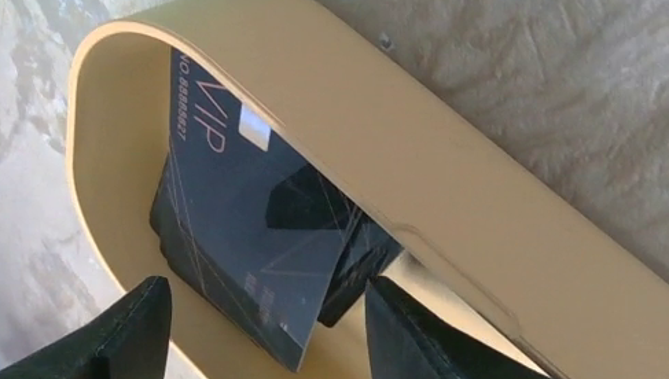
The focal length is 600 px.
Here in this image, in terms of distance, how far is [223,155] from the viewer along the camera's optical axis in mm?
139

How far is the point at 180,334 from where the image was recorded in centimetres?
17.2

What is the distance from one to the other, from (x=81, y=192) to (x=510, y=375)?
12.6cm

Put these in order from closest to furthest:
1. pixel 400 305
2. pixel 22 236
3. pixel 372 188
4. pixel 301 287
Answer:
pixel 372 188
pixel 400 305
pixel 301 287
pixel 22 236

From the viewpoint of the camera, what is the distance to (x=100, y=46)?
0.125 meters

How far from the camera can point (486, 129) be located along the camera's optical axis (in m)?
0.129

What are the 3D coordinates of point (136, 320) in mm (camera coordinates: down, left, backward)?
(25, 37, -108)

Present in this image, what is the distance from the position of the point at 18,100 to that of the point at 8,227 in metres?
0.131

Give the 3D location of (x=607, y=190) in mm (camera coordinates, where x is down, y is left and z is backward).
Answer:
(0, -52, -120)

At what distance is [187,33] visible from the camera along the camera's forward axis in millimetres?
109

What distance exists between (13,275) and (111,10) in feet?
0.956

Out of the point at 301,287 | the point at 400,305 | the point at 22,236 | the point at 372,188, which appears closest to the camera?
the point at 372,188

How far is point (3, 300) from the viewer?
1.485 feet

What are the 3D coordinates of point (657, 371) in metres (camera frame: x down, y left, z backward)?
(0.030, -0.052, -0.101)

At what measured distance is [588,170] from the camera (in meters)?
0.121

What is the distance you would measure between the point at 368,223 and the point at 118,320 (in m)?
0.053

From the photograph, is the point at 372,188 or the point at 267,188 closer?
the point at 372,188

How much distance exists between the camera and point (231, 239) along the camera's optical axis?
0.154 meters

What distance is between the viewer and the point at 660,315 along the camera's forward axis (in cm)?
10.9

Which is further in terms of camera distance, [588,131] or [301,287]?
[301,287]

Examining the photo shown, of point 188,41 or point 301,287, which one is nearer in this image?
point 188,41

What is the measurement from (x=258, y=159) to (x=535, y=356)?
0.069 meters

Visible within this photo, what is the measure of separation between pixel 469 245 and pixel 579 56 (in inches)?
1.59
